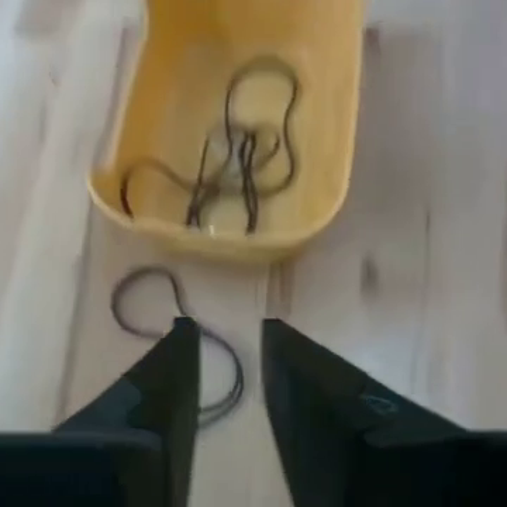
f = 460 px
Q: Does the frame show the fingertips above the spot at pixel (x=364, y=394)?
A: Yes.
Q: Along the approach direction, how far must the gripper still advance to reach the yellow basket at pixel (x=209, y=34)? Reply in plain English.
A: Projected onto the approach axis, the distance from the fingertips to the yellow basket comes to 193 mm.
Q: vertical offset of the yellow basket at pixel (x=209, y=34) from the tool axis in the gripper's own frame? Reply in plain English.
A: The up/down offset of the yellow basket at pixel (x=209, y=34) from the tool axis, in gripper coordinates, is 87 mm up.
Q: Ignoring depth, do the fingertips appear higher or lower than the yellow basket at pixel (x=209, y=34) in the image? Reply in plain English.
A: The fingertips are lower in the image.
